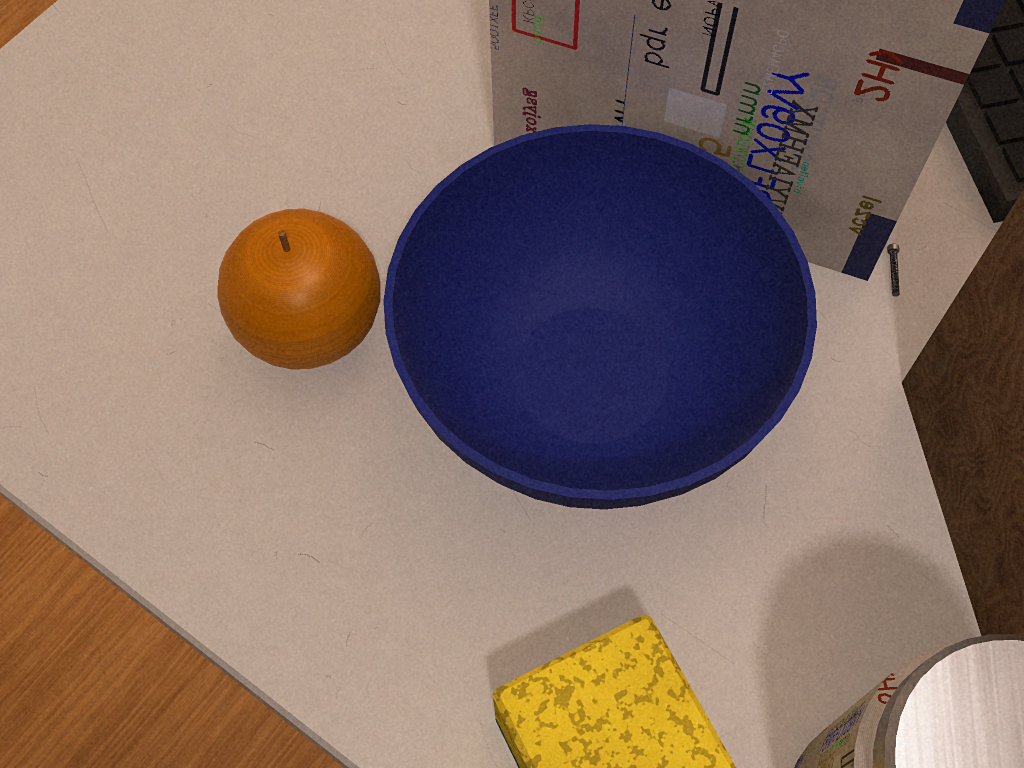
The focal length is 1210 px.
The real width of the bowl is roughly 14.5 cm.
In the real scene, the bowl at <599, 315> and the bolt at <894, 268> are separated by 12.0 cm, point to point.
